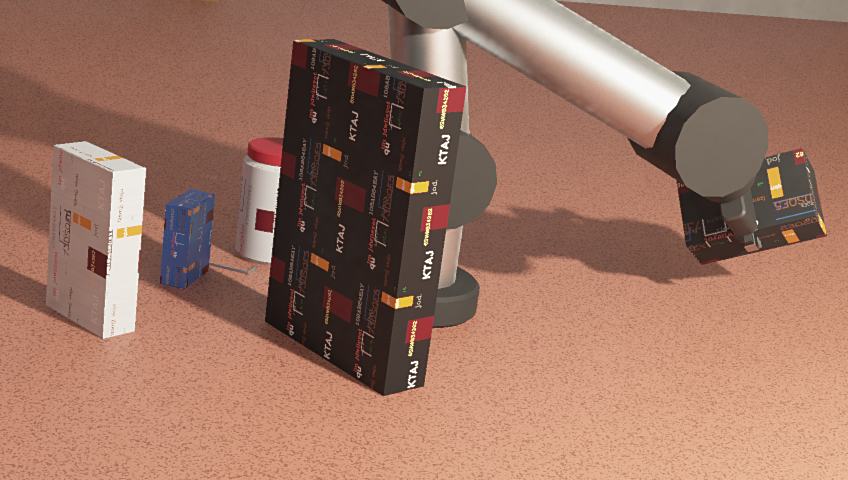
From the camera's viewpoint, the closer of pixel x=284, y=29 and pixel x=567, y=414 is pixel x=567, y=414.
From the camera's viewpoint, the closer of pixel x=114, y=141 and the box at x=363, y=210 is the box at x=363, y=210.
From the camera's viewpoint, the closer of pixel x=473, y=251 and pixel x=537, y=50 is pixel x=537, y=50.
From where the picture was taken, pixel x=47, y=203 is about 1.69 metres away.
